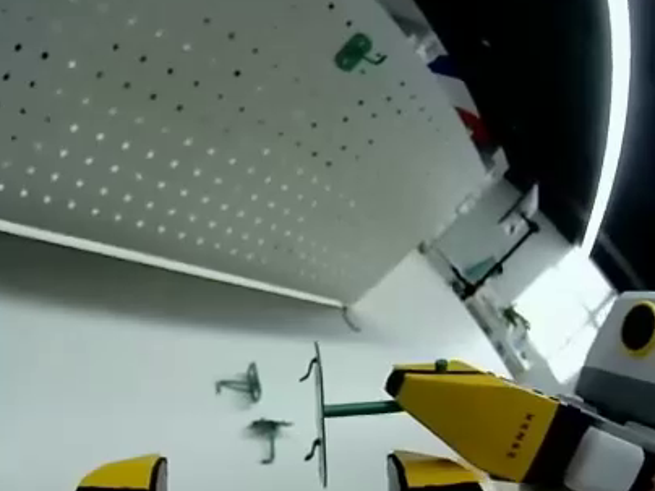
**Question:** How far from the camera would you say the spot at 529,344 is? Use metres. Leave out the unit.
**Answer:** 3.454

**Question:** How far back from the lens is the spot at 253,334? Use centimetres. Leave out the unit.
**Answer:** 40.4

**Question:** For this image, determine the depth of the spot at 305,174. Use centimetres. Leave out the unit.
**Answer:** 38.7

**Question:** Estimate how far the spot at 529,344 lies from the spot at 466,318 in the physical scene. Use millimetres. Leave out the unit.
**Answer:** 2501

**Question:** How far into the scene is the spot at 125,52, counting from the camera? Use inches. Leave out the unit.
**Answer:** 8.1

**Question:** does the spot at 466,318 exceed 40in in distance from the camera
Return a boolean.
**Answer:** true

